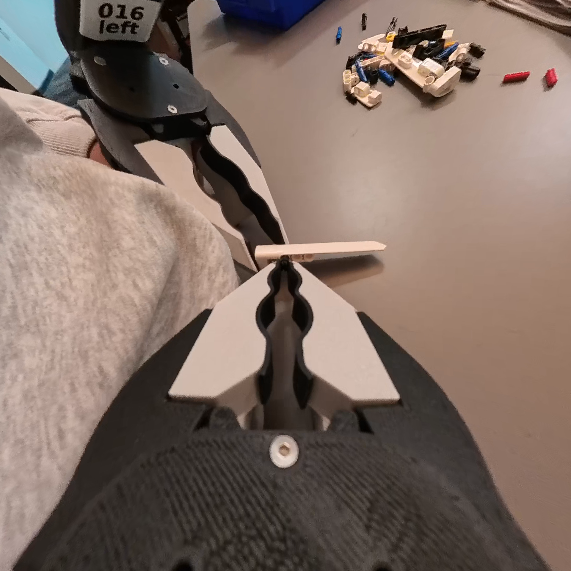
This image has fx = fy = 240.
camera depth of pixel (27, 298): 8.7 cm
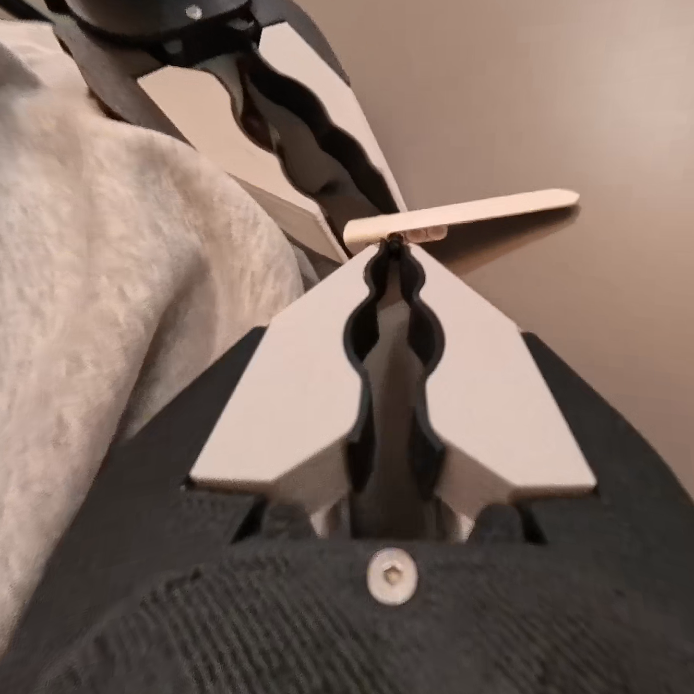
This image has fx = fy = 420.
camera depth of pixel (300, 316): 10.0 cm
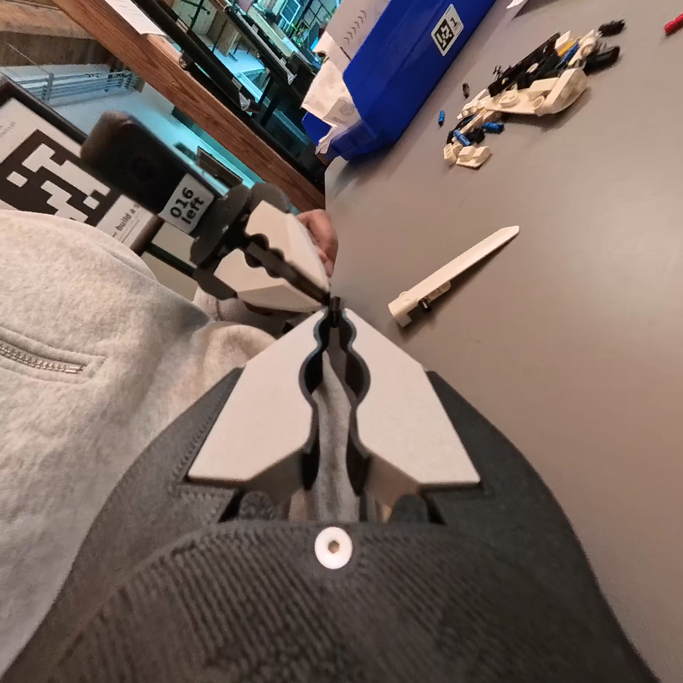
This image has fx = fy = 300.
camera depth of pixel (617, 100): 16.6 cm
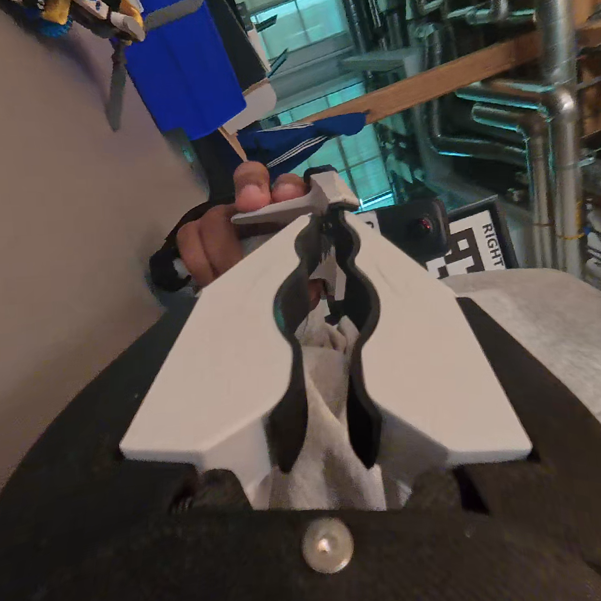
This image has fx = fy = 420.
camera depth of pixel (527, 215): 320.1 cm
